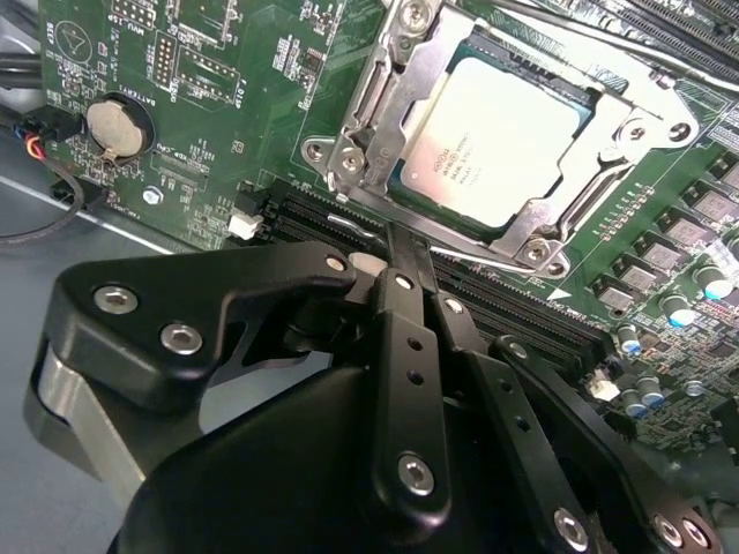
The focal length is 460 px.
Input: What distance separates the cpu seen at 507,140 from the camera?
Output: The camera is 13.4cm from the cpu seen at 507,140.
Input: Please compare pixel 733,465 and the coin battery seen at 118,126 and say which is nearer to the camera.
Output: That's the coin battery seen at 118,126.
Input: Along the viewing direction, how far away is pixel 36,215?
Output: 17.3cm or so.
